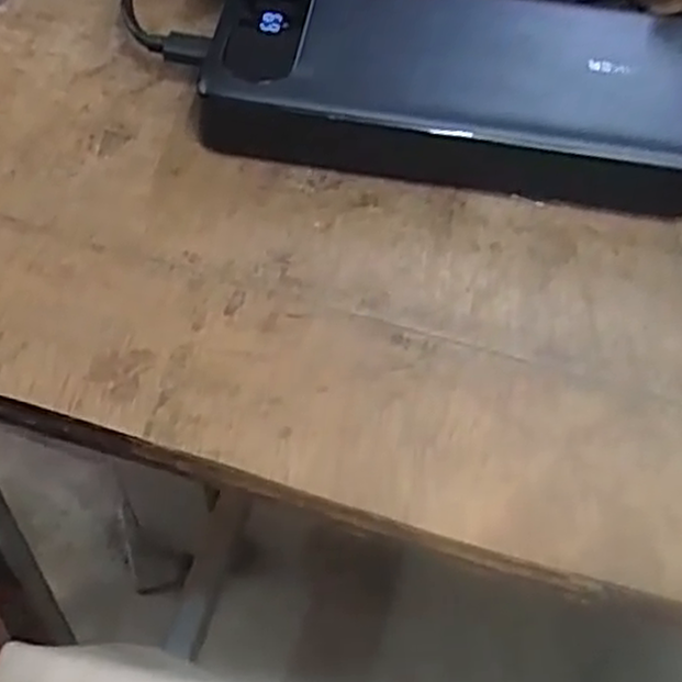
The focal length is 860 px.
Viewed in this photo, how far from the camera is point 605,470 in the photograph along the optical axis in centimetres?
21.6

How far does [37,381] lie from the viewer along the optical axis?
215 mm

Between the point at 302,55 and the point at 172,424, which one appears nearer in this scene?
the point at 172,424

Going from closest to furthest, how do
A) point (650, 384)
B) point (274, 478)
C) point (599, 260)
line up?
point (274, 478) → point (650, 384) → point (599, 260)

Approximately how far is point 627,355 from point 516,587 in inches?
3.66

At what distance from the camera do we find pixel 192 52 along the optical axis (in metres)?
0.271

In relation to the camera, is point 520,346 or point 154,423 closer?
point 154,423

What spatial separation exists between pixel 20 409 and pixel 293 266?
0.272ft

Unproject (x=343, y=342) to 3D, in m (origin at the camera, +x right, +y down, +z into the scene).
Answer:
(0.000, 0.000, 0.230)

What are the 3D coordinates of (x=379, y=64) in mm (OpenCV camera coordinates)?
(11, -81, 252)

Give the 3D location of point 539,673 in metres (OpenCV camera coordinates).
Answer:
(0.065, 0.109, 0.289)

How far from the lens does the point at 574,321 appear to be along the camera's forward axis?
240 mm

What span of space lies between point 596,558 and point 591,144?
11.5 centimetres

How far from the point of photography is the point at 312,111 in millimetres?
245

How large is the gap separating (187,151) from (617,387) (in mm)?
144

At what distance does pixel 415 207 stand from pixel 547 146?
42 mm

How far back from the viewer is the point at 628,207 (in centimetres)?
26.2

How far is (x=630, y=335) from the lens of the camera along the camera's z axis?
0.788ft

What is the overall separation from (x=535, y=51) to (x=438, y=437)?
126 mm

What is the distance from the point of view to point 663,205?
0.261 meters

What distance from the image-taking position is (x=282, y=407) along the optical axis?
8.56 inches

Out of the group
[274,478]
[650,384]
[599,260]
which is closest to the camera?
[274,478]
